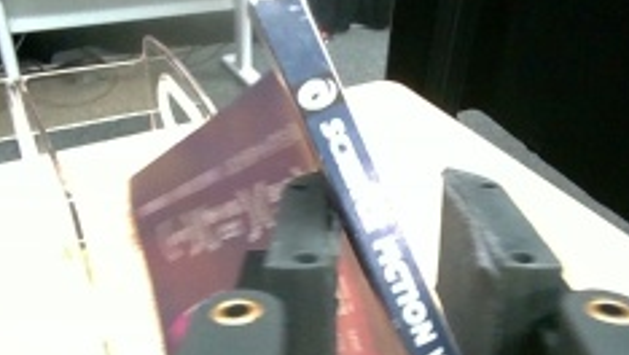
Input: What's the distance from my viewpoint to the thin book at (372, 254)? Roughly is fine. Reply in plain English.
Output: Its depth is about 9 cm.
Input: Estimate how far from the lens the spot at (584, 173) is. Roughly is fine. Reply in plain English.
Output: Looks like 145 cm.
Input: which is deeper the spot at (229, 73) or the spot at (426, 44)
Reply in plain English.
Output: The spot at (229, 73) is farther.
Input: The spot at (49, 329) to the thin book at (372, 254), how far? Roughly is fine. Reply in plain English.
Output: Roughly 33 cm in a straight line.
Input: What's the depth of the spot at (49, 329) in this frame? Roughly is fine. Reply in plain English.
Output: Close to 36 cm.
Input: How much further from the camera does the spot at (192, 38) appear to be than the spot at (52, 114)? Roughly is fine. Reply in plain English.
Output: Looks like 191 cm.
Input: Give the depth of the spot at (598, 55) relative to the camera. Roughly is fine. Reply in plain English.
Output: Looks like 135 cm.
